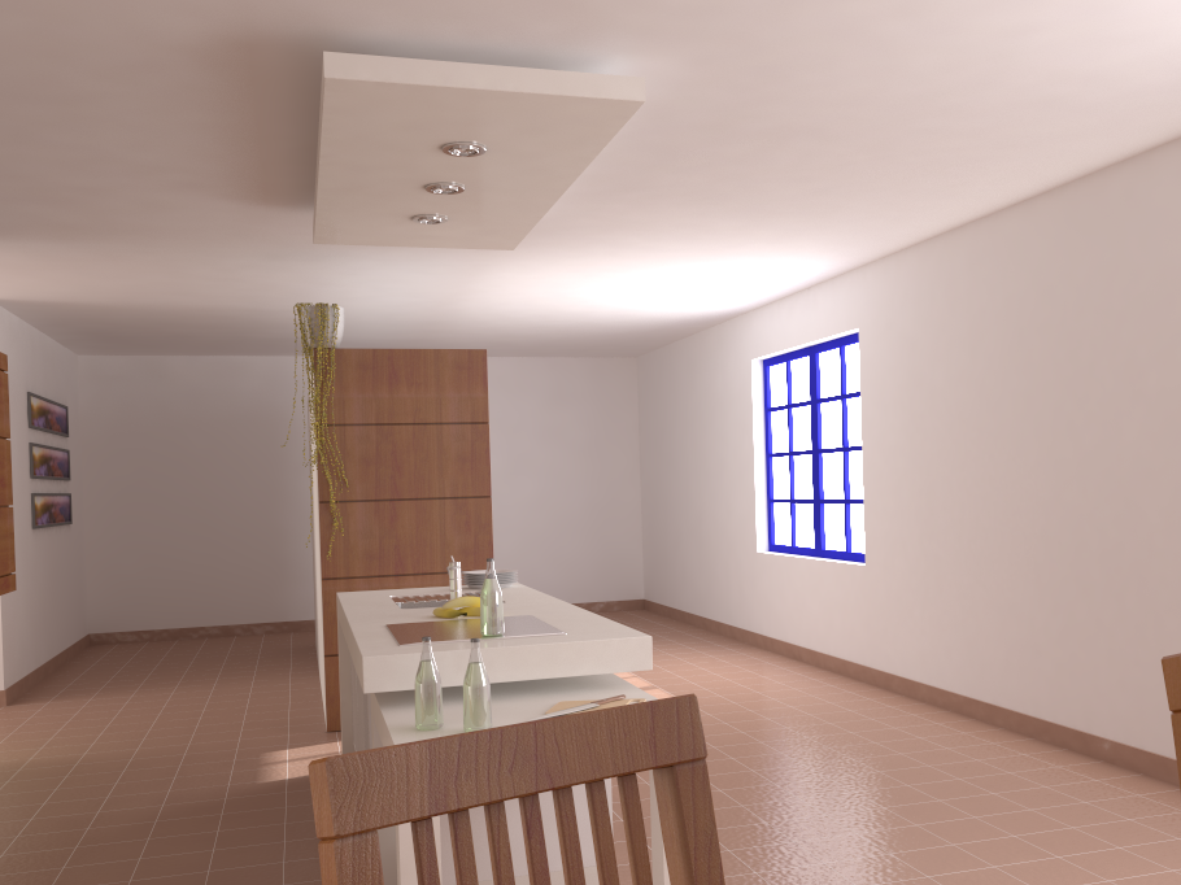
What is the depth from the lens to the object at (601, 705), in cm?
310.0
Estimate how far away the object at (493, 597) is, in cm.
346.0
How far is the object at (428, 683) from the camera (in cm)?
290.0
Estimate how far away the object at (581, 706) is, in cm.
305.9
